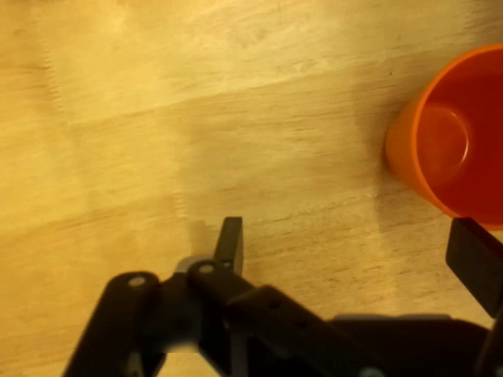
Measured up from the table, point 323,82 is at 0.0 cm.
